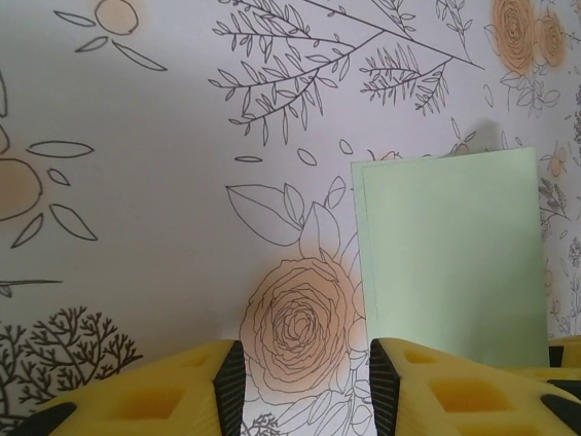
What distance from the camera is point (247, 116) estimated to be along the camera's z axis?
10.3 centimetres

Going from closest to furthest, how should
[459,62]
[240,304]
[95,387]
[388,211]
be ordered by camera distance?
1. [95,387]
2. [240,304]
3. [388,211]
4. [459,62]

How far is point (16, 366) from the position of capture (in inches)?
3.00

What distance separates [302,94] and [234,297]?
5.9 cm

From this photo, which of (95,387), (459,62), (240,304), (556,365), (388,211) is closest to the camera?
(95,387)

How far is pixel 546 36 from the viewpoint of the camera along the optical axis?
0.670ft

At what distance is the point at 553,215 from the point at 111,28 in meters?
0.22

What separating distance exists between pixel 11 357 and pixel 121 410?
26 millimetres

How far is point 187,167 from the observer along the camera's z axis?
9.4 centimetres

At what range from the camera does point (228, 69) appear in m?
0.10

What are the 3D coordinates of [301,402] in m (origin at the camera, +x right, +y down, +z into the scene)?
(0.003, 0.053, 0.115)

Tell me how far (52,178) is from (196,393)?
50 mm

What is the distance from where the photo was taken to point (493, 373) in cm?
7.0

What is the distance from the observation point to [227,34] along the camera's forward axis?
9.9 cm

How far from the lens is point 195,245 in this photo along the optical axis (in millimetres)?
96

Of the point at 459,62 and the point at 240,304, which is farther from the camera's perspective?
the point at 459,62

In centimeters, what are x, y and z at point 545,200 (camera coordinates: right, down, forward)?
(13.3, -0.9, 20.5)

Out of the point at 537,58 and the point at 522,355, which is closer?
the point at 522,355

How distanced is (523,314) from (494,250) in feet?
0.12

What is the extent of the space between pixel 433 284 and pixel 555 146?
0.13 metres

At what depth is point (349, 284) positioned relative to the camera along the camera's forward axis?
0.12 meters

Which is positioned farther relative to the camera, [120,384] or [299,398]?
[299,398]

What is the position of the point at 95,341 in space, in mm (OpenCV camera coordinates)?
(-40, 26, 84)
